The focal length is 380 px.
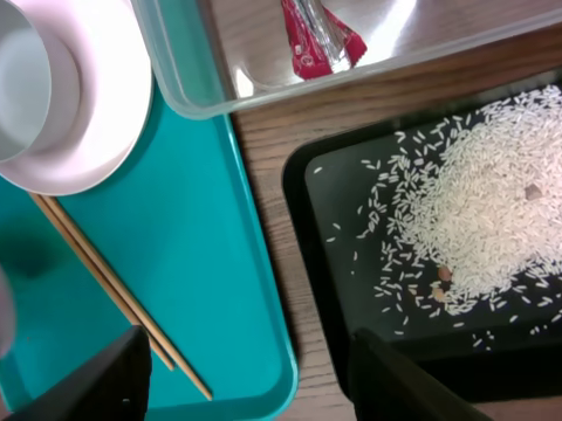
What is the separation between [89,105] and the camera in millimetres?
296

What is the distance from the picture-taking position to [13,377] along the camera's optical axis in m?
0.358

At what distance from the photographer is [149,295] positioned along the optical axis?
320mm

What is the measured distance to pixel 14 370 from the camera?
1.180ft

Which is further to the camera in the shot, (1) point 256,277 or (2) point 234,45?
(1) point 256,277

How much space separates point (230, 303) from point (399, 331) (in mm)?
131

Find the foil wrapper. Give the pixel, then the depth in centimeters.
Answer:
[316, 34], 23.7 centimeters

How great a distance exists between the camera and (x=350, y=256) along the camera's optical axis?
286mm

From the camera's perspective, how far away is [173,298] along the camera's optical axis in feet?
1.039

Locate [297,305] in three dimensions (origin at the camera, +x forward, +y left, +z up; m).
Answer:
(0.301, -0.013, -0.075)

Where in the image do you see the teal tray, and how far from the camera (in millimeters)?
(217, 257), 304 millimeters

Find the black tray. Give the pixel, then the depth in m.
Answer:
(347, 269), 0.288 m

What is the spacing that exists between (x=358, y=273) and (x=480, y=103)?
0.455 ft

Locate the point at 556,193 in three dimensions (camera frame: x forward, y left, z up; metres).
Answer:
(0.254, -0.173, 0.011)

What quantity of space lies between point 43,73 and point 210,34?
0.487ft

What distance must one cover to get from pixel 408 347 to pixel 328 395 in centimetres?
7.5

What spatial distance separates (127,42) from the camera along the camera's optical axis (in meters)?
0.279

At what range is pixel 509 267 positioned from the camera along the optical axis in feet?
0.874

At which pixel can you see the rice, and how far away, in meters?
(511, 200), 0.257 meters

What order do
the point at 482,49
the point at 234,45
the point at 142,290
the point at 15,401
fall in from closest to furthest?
the point at 482,49 → the point at 234,45 → the point at 142,290 → the point at 15,401

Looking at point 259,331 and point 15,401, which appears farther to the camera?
point 15,401
